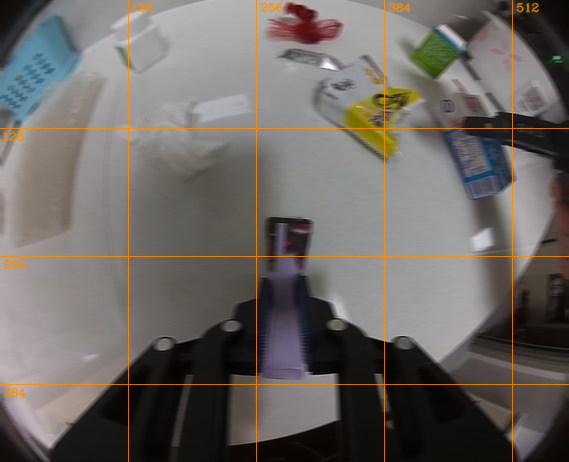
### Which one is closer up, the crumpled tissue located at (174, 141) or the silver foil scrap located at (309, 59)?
crumpled tissue

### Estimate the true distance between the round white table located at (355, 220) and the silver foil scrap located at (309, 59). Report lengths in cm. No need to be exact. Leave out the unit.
17

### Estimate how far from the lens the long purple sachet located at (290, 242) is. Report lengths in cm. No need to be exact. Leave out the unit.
13

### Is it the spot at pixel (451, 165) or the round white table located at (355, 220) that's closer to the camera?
round white table located at (355, 220)

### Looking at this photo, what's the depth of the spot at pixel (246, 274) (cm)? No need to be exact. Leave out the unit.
13

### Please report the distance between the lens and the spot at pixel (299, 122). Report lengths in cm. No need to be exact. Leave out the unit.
15

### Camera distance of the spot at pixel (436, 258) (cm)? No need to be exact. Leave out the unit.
15

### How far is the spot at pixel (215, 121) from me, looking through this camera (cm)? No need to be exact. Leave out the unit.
15

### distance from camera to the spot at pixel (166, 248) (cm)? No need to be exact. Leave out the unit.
13

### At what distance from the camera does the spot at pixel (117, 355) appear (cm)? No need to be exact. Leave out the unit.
11

